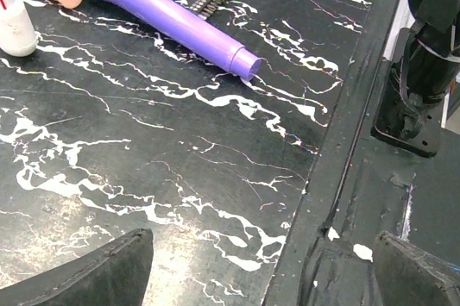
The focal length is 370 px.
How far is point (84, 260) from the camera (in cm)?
10.7
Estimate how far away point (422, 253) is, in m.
0.114
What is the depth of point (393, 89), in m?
0.416
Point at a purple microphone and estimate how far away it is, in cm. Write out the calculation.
Position in the image: (206, 43)
Edges: (164, 34), (180, 6)
Span in pixels = √((180 - 164)² + (34 - 6)²) = 32 px
True span ≈ 3.2 cm
Depth = focal length × true span / span in pixels = 370 × 3.2 / 32 = 37.0 cm
